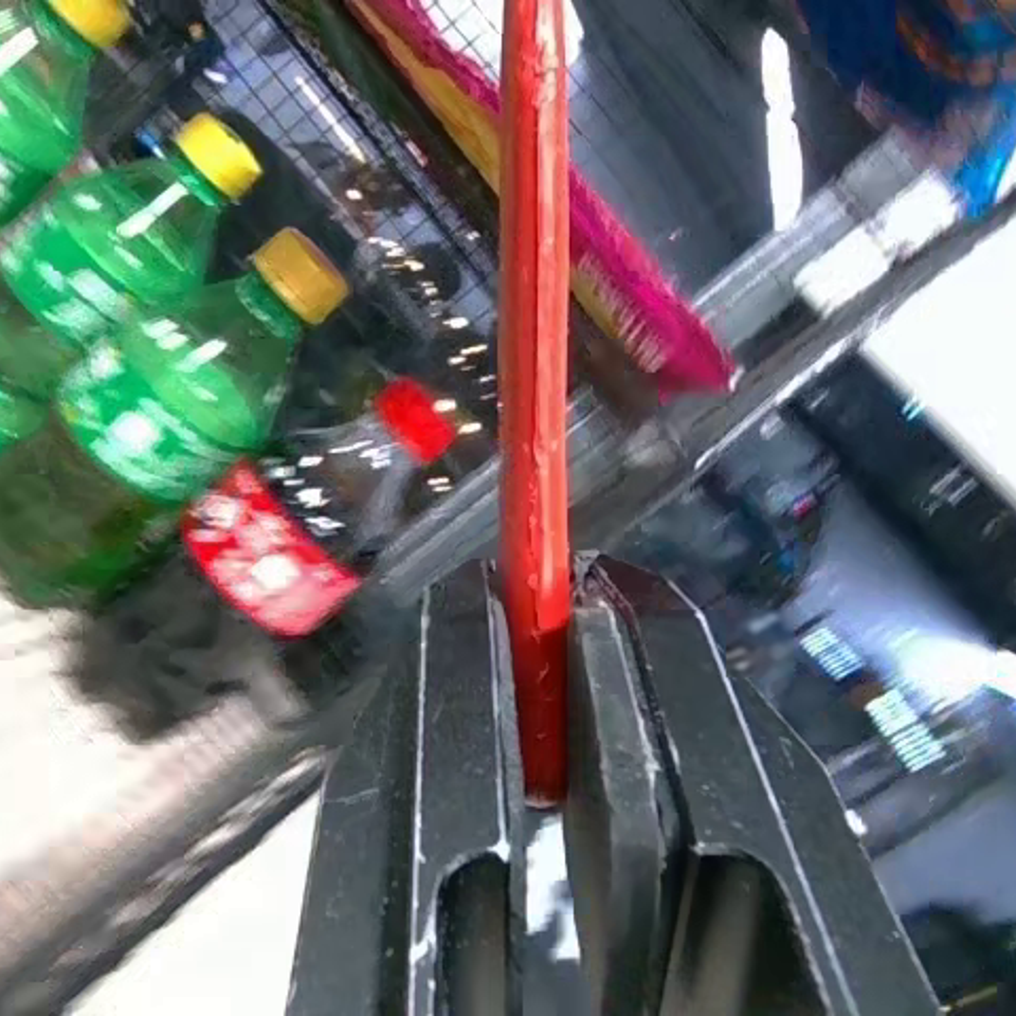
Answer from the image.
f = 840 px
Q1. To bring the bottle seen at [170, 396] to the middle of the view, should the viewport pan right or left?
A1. Left.

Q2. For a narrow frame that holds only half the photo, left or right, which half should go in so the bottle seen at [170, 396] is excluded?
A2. Right.

